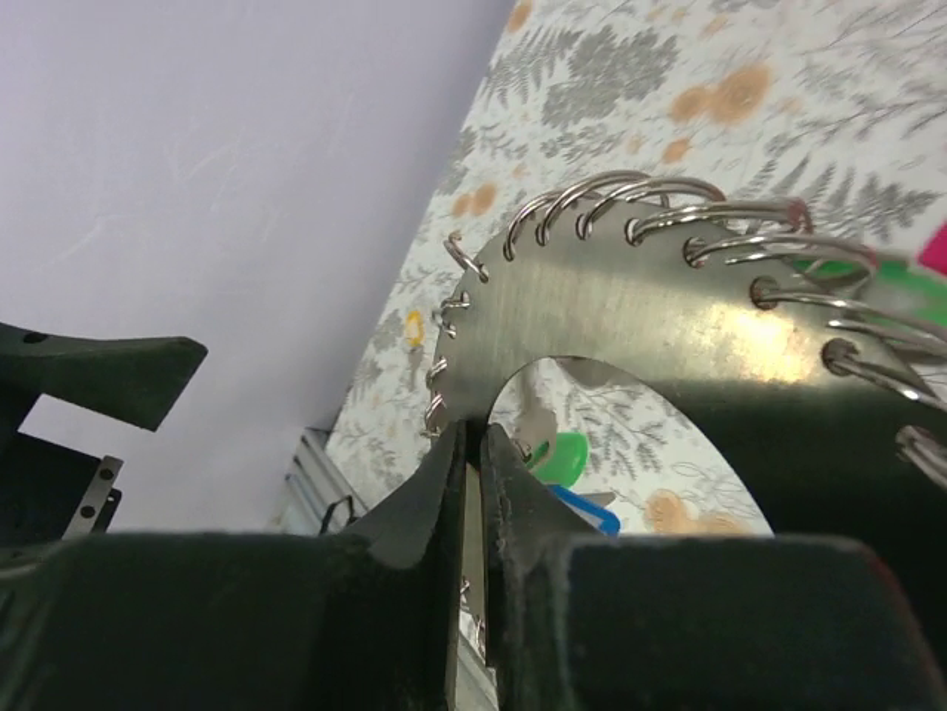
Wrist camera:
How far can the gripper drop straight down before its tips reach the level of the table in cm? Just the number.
24.4

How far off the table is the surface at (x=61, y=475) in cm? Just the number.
30.8

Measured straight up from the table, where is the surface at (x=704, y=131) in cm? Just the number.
0.0

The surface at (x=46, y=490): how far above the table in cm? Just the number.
31.2

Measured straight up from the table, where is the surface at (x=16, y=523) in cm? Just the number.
31.9

